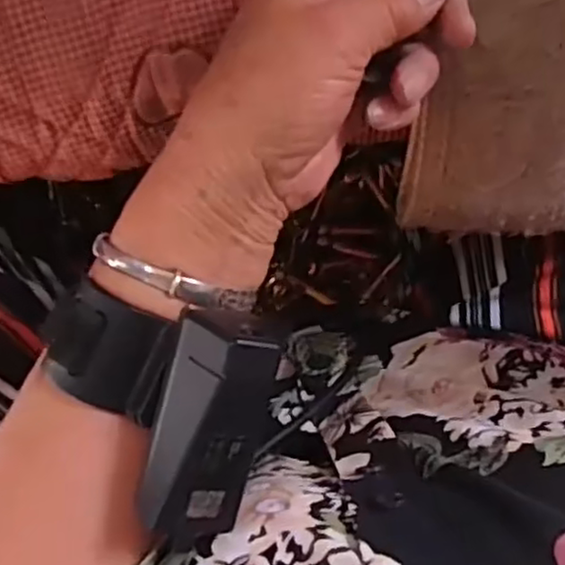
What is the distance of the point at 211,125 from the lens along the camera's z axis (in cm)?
21.9

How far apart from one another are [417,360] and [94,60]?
0.668ft

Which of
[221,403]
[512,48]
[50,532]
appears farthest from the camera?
[512,48]

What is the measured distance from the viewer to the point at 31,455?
23.8 cm

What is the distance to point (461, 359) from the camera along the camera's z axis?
13.27 inches

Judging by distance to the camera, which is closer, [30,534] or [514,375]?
[30,534]

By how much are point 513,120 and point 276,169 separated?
4.76 inches

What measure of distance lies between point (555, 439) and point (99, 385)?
0.159m

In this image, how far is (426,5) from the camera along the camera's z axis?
0.780 feet

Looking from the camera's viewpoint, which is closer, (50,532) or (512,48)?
(50,532)

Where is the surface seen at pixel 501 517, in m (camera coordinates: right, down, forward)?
(0.070, 0.074, 0.218)

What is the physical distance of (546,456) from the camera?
0.234 m

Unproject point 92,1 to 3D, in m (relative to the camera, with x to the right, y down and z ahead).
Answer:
(-0.074, -0.111, 0.266)

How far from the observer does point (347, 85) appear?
22.1 cm

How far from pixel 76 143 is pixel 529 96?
194 millimetres

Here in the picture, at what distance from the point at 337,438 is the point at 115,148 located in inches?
6.21

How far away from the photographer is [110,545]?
0.234 metres

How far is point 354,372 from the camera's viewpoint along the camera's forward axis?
0.349m

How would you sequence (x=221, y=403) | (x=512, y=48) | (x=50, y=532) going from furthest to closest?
(x=512, y=48) > (x=50, y=532) > (x=221, y=403)

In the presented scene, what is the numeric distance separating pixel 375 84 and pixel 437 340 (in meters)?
0.147

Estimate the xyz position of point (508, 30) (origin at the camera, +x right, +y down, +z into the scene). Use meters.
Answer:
(0.091, -0.101, 0.268)

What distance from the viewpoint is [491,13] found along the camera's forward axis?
0.268 meters
